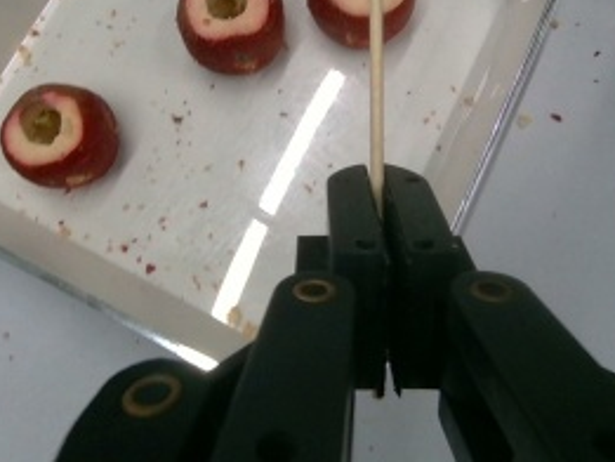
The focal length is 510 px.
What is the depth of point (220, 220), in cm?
14.3
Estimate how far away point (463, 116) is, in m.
0.15
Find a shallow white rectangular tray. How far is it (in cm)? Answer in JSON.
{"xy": [166, 243], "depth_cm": 14.3}
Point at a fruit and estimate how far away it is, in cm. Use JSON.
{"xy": [232, 20], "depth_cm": 13.5}
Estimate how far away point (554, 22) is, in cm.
15.5
